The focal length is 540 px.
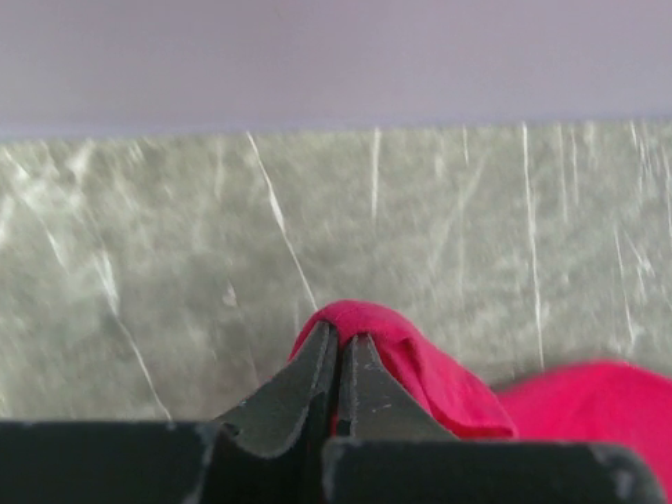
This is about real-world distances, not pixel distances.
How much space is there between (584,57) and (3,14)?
31.6cm

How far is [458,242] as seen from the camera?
1.254 feet

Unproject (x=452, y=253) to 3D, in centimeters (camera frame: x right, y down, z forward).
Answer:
(8.3, 0.1, 37.8)

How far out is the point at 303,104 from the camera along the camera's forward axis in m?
0.314

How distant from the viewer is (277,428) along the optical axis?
0.076 m

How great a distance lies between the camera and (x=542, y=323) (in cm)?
40.7

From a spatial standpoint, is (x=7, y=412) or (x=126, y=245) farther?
(x=126, y=245)

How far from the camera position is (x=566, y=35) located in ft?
1.005

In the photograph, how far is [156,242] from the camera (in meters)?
0.285

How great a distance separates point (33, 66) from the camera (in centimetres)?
22.2

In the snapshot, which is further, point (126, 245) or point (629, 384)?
point (629, 384)

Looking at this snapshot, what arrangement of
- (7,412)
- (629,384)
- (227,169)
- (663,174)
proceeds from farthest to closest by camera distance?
(663,174) > (629,384) > (227,169) > (7,412)

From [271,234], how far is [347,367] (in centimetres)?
21.4

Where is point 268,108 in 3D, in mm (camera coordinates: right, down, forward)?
(-37, -80, 307)

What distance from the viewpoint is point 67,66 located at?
227mm

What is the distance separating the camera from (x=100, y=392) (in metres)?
0.258

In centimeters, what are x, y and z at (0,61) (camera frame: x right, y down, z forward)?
(-12.7, -7.3, 21.4)

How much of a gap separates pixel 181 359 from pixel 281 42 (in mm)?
162

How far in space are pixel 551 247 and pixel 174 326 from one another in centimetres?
29.9

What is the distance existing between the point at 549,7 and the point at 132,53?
0.657ft

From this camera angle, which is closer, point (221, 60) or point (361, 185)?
point (221, 60)

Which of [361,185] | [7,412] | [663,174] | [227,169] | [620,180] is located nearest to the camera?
[7,412]

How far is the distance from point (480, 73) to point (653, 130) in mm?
322
